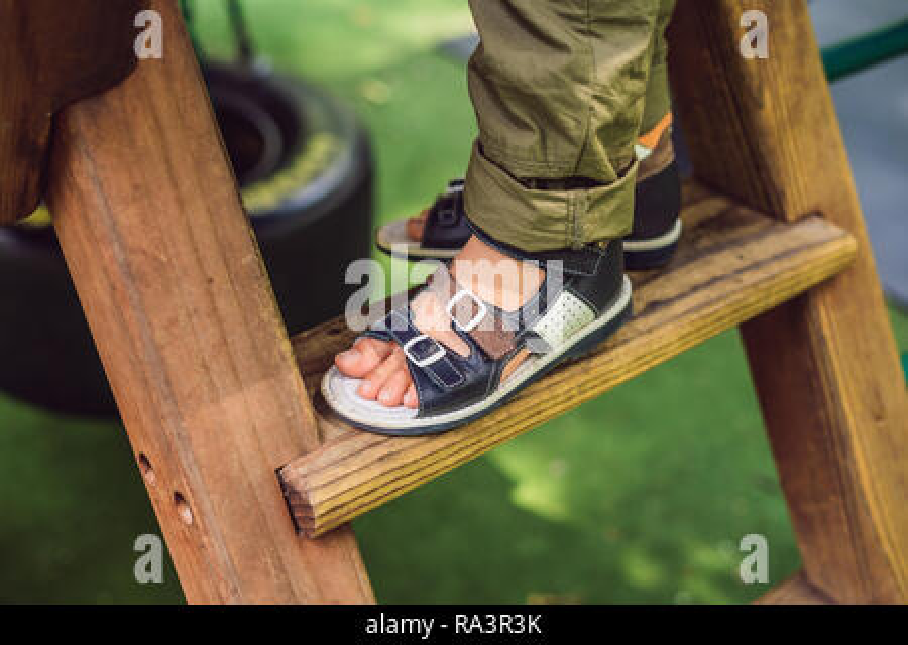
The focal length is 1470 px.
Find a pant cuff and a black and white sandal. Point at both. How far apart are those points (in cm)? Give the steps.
Pant cuff: pixel (545, 208), depth ≈ 73.5 cm
Black and white sandal: pixel (491, 347), depth ≈ 75.1 cm
Offset in the image plane ≈ 7.5 cm
Depth offset = 75.1 - 73.5 = 1.6 cm
Distance = sqrt(offset in the image plane^2 + depth offset^2) = sqrt(7.5^2 + 1.6^2) = 7.7 cm
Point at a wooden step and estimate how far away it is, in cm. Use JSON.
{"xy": [658, 333], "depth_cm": 80.0}
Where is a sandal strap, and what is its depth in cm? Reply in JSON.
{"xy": [473, 315], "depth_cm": 76.4}
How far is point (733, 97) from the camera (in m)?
0.849
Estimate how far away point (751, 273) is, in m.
0.835
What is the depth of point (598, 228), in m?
0.751
